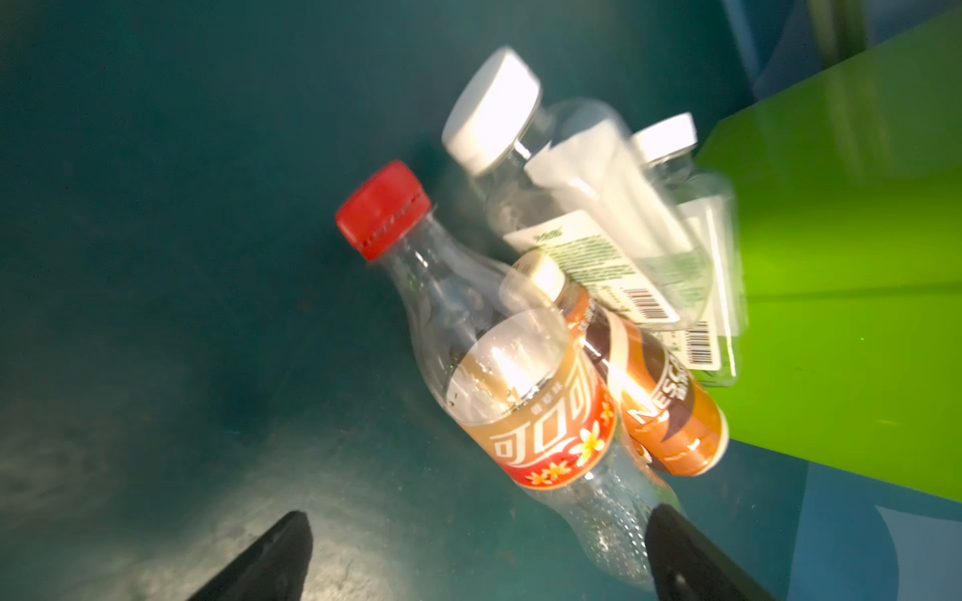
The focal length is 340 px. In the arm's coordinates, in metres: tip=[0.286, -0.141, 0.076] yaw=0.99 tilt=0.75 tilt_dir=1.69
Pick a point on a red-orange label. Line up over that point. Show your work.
Red-orange label: at (520, 396)
Going straight down, the gripper lands at: (383, 448)
Error right in the picture ≈ 0.026 m
Error up in the picture ≈ 0.028 m
Picture right, in the arm's axes = (cos(yaw), sin(yaw)) = (cos(0.99), sin(0.99)) = (0.549, 0.836)
Picture up, in the arm's axes = (-sin(yaw), cos(yaw)) = (-0.836, 0.549)
Move = error right · picture right + error up · picture up = 0.026 · (0.549, 0.836) + 0.028 · (-0.836, 0.549) = (-0.009, 0.037) m
New position = tip + move = (0.286, -0.141) + (-0.009, 0.037) = (0.277, -0.104) m
Length of the move = √((-0.009)² + 0.037²) = 0.038 m
Lined up to begin with (within 0.02 m)? 0.038 ≥ 0.02, so no
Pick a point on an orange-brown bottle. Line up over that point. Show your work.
Orange-brown bottle: at (671, 411)
Going straight down, the gripper lands at: (383, 448)
Error right in the picture ≈ 0.130 m
Error up in the picture ≈ 0.008 m
Picture right, in the arm's axes = (cos(yaw), sin(yaw)) = (cos(0.99), sin(0.99)) = (0.549, 0.836)
Picture up, in the arm's axes = (-sin(yaw), cos(yaw)) = (-0.836, 0.549)
Move = error right · picture right + error up · picture up = 0.130 · (0.549, 0.836) + 0.008 · (-0.836, 0.549) = (0.065, 0.113) m
New position = tip + move = (0.286, -0.141) + (0.065, 0.113) = (0.351, -0.028) m
Length of the move = √(0.065² + 0.113²) = 0.130 m
Lined up to begin with (within 0.02 m)? 0.130 ≥ 0.02, so no
